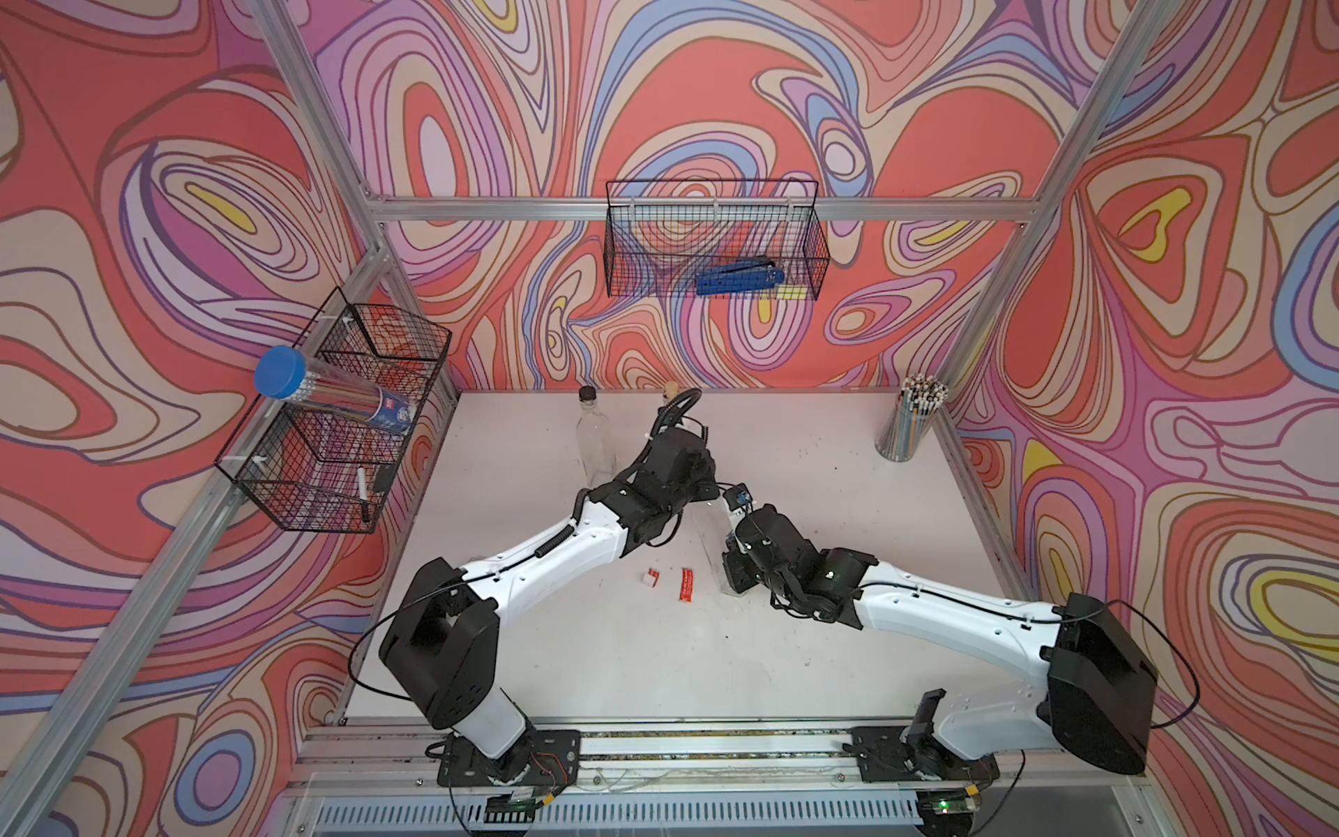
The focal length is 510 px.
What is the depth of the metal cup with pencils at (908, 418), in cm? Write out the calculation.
Actual size ≈ 19.6 cm
Edge pixels: (885, 458), (931, 377)
Apparent size = √((931 − 885)² + (458 − 377)²) = 93 px
Depth = focal length × actual size / apparent size = 510 × 19.6 / 93 = 107.5 cm
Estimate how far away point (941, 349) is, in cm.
118.4
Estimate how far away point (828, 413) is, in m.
1.256
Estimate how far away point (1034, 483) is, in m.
0.950
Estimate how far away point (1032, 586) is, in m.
0.970
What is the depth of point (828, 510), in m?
1.030
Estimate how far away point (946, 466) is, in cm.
109.9
